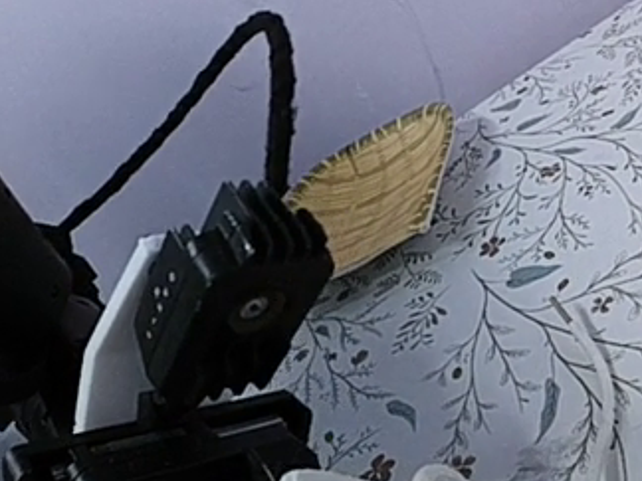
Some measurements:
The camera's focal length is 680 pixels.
further back: the spot at pixel 478,462 or the spot at pixel 100,472: spot at pixel 478,462
the spot at pixel 363,8 distance to camera (cm): 64.2
the spot at pixel 468,464 z-depth (cm): 27.6
the spot at pixel 10,386 z distance from camera (cm): 21.9
estimated depth of the spot at pixel 482,266 (cm): 39.4
